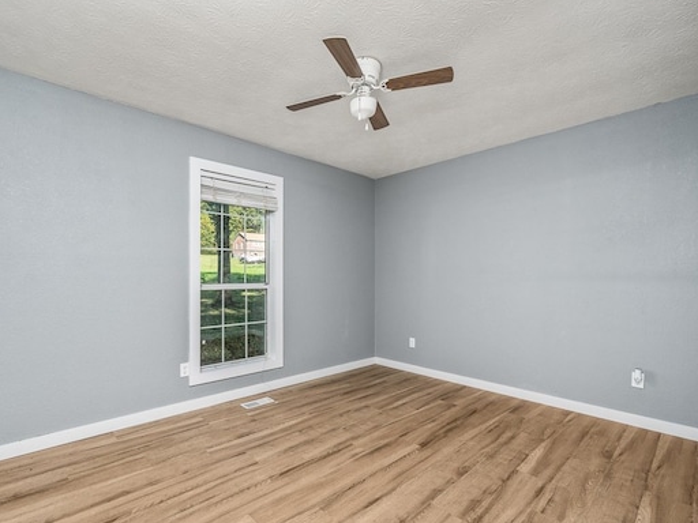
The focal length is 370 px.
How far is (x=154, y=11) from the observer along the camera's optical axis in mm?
1911

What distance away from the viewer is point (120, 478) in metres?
2.11

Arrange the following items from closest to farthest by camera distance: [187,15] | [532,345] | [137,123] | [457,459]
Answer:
[187,15] < [457,459] < [137,123] < [532,345]

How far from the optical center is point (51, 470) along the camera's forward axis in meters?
2.17

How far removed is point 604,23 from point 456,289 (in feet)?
9.01

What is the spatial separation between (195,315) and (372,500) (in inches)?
84.2

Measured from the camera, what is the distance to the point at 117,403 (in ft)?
9.14

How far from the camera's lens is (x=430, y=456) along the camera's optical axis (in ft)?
8.26

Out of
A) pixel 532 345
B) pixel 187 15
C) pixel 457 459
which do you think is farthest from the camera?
pixel 532 345

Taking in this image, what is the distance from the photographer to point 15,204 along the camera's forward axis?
239 cm

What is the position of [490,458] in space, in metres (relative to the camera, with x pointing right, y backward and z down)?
(0.95, -2.52, 1.33)

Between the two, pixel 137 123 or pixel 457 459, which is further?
pixel 137 123

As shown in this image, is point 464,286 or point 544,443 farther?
point 464,286

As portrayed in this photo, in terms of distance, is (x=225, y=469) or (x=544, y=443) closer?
(x=225, y=469)

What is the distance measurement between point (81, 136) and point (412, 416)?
11.4ft

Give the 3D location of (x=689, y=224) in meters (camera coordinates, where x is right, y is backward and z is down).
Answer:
(2.57, -2.99, -0.28)

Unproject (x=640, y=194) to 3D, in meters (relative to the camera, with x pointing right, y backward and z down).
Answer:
(2.37, -3.21, -0.55)

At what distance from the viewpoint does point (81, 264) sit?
2.65 m

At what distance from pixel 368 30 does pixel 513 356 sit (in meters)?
3.25

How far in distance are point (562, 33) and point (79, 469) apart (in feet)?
12.7

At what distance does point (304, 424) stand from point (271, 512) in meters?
1.14

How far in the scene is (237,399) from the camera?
11.6 feet

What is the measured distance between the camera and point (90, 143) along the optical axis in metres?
2.74
